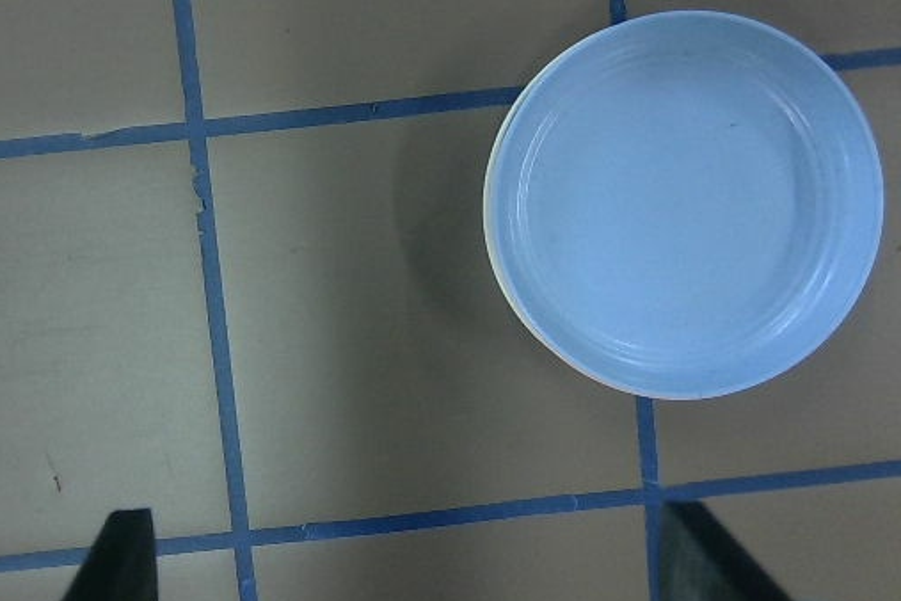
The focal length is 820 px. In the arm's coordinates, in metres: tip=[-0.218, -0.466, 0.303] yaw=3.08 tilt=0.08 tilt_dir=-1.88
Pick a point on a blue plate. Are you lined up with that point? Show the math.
Blue plate: at (681, 200)
Where the gripper would land: (353, 308)
Offset right in the image ≈ 0.187 m
Offset up in the image ≈ 0.058 m
Image right, in the arm's axes = (cos(yaw), sin(yaw)) = (cos(3.08), sin(3.08)) = (-0.998, 0.062)
Image up, in the arm's axes = (-sin(yaw), cos(yaw)) = (-0.062, -0.998)
Move = offset right × image right + offset up × image up = 0.187 × (-0.998, 0.062) + 0.058 × (-0.062, -0.998) = (-0.190, -0.046) m
Target = tip + move = (-0.218, -0.466) + (-0.190, -0.046) = (-0.408, -0.512) m
Distance to move = √((-0.190)² + (-0.046)²) = 0.195 m
Lined up (within 0.02 m)? 0.195 ≥ 0.02, so no
